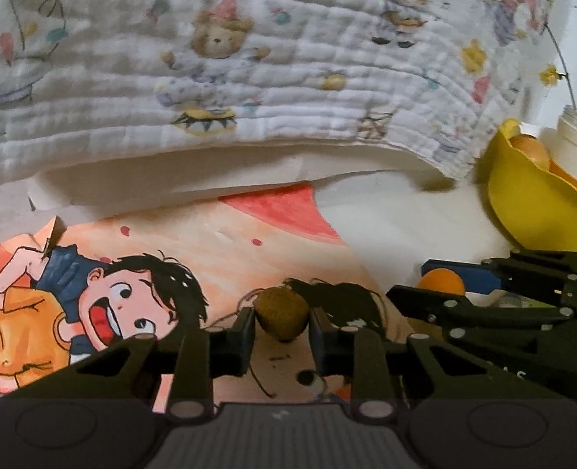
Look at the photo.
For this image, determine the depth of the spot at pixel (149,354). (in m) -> 0.085m
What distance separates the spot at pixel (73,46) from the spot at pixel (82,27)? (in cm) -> 0.8cm
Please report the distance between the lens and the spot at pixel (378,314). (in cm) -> 19.8cm
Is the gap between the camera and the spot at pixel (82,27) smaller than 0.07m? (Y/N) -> N
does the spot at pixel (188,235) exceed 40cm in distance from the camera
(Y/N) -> N
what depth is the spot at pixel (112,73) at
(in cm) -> 10.6cm
